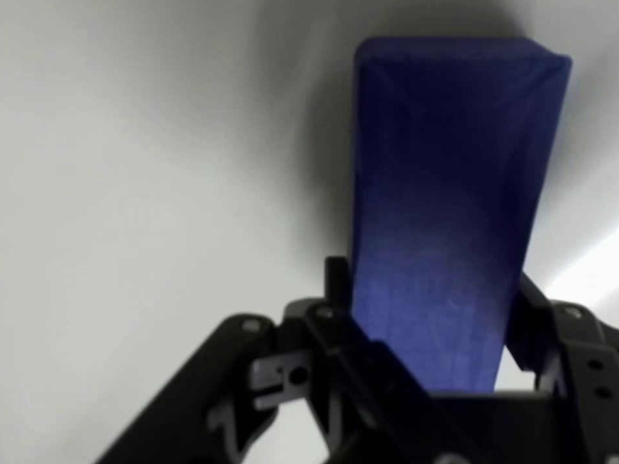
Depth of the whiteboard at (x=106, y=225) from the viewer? roughly 18.6 cm
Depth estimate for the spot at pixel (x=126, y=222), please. roughly 18.5 cm
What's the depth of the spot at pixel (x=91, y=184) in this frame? roughly 17.9 cm
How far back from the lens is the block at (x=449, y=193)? roughly 12.7 cm
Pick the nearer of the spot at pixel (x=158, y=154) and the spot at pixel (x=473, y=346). the spot at pixel (x=473, y=346)
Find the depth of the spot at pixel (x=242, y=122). roughly 16.3 cm
